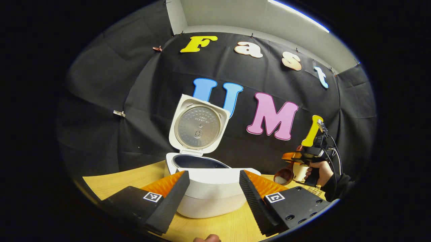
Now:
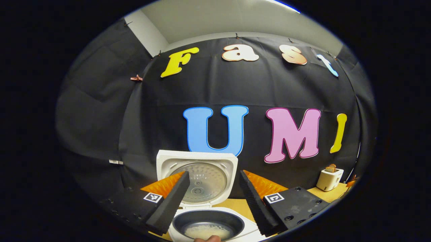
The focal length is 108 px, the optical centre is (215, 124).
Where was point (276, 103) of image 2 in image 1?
[264, 90]
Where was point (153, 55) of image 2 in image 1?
[174, 33]
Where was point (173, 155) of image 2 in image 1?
[191, 97]
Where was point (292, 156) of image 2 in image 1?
[268, 133]
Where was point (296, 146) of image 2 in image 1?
[272, 126]
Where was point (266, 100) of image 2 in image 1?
[257, 86]
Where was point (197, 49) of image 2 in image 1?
[216, 38]
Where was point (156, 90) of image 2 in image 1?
[173, 60]
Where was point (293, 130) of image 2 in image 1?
[272, 112]
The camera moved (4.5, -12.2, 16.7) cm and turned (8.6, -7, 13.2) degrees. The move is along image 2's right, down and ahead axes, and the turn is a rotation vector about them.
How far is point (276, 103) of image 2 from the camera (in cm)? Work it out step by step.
Same point in image 1: (264, 90)
Lens distortion: too large to triangulate
Estimated depth: about 45.5 cm
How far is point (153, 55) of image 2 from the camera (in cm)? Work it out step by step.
Same point in image 1: (174, 33)
Lens distortion: too large to triangulate
Estimated depth: about 79.1 cm
